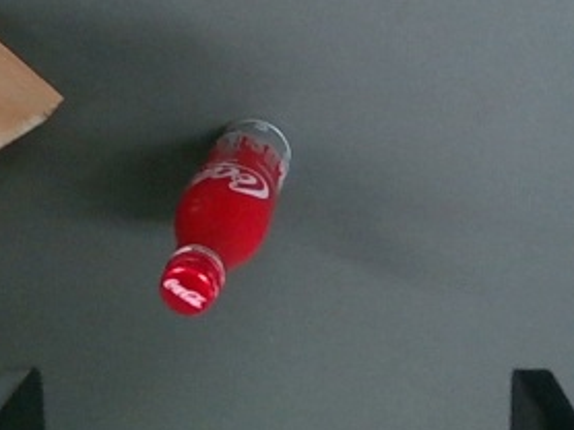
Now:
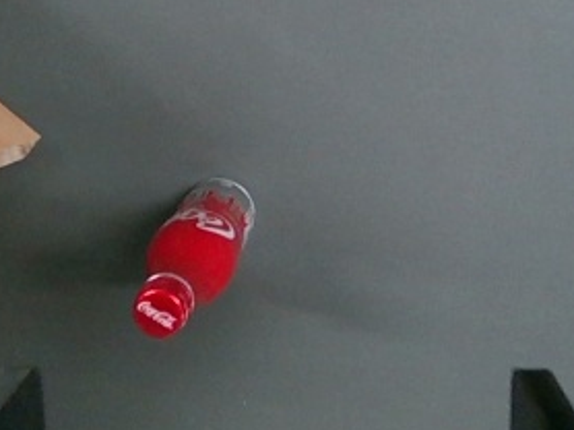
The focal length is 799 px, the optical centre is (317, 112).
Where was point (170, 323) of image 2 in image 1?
[198, 302]
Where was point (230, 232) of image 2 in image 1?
[264, 191]
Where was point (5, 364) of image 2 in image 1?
[33, 289]
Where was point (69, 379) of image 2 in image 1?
[97, 306]
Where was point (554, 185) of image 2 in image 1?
out of view
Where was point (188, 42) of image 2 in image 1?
out of view
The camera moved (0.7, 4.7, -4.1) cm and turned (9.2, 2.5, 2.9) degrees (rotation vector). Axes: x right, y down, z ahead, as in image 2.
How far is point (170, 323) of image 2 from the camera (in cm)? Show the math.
Match in image 1: (198, 302)
Lens distortion: small
Without the rotation = (198, 302) rotated by (-9.2, -2.5, -2.9) degrees = (168, 453)
Disparity in y = 453 − 323 = 130 px
Pixels from centre = 453 − 112 = 341 px
Depth = (focal length × move down − pixels from centre × move ahead) ÷ disparity = (799 × 4.7 − 341 × (-4.1)) ÷ 130 = (3755.3 − (-1398.1)) ÷ 130 = 5153.4 ÷ 130 = 39.6 cm
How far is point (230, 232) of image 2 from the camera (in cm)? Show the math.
Match in image 1: (264, 191)
Lens distortion: small
Without the rotation = (264, 191) rotated by (-9.2, -2.5, -2.9) degrees = (234, 328)
Disparity in y = 328 − 232 = 96 px
Pixels from centre = 328 − 112 = 216 px
Depth = (focal length × move down − pixels from centre × move ahead) ÷ disparity = (799 × 4.7 − 216 × (-4.1)) ÷ 96 = (3755.3 − (-885.6)) ÷ 96 = 4640.9 ÷ 96 = 48.3 cm
